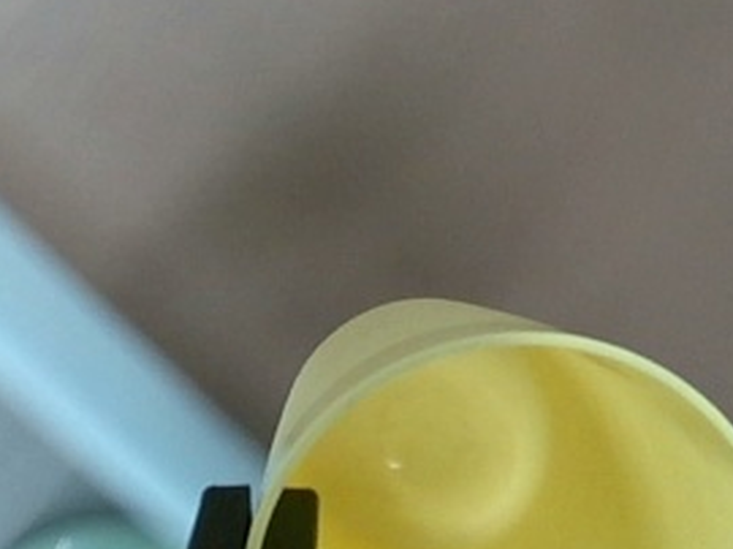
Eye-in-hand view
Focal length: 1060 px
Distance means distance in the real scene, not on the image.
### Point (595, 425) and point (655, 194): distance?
7.0 in

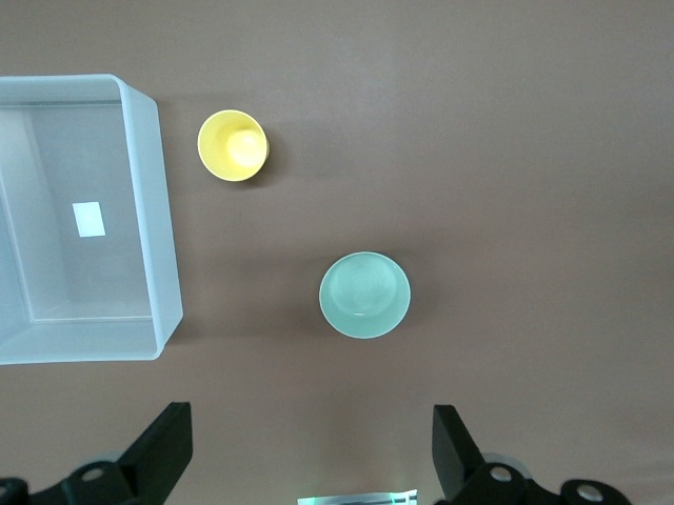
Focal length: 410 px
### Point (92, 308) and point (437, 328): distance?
19.9 in

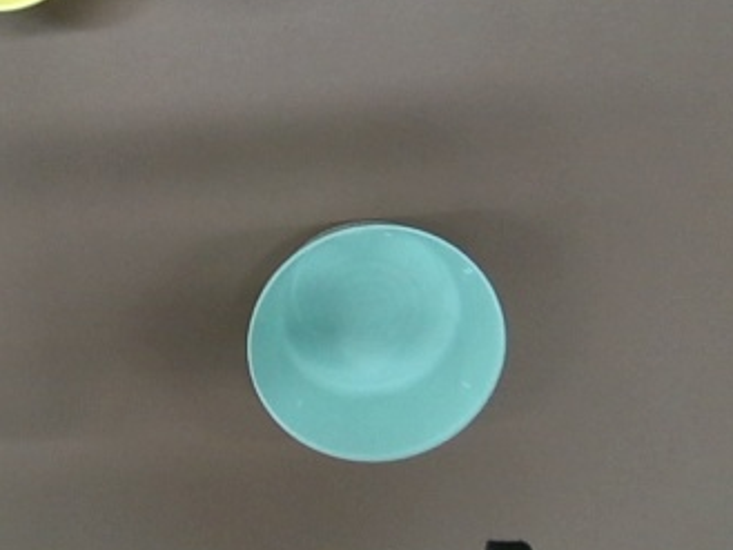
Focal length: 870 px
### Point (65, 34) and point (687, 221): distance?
12.7 in

